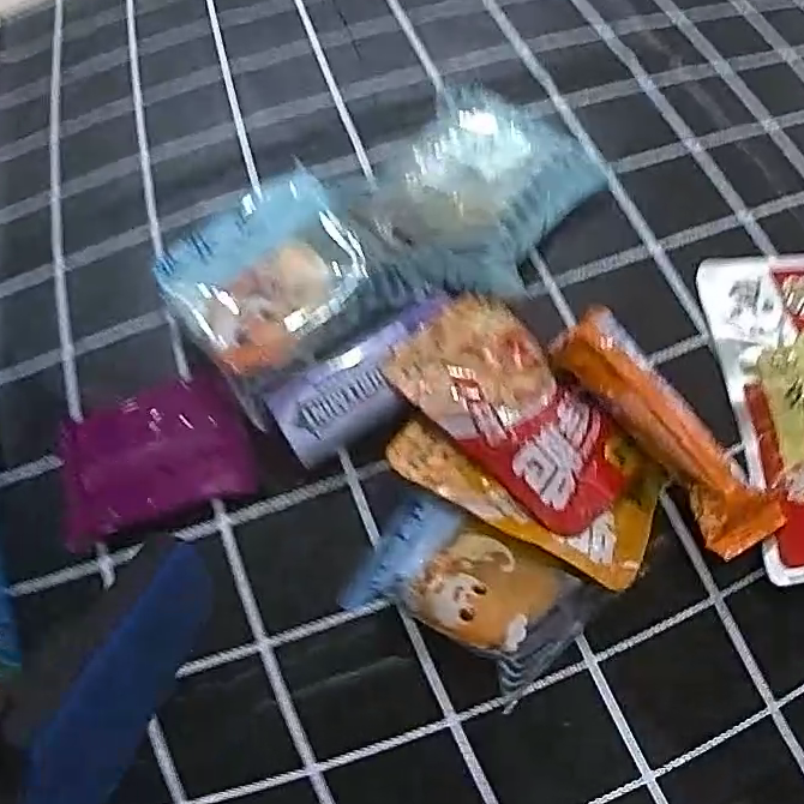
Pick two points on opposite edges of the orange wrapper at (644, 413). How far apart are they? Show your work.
True size ~ 10.1 cm
Endpoints: (569, 330), (759, 541)
Size in pixels = sqrt((759 - 569)**2 + (541 - 330)**2) = 284 px
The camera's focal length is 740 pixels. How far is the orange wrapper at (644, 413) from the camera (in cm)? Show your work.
Distance = focal length * true size / size in pixels = 740 * 10.1 / 284 = 26.3 cm
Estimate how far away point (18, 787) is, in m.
0.05
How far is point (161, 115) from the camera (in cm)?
33.5
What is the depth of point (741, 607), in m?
0.24
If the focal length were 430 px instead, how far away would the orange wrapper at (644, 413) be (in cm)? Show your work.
Distance = focal length * true size / size in pixels = 430 * 10.1 / 284 = 15.3 cm
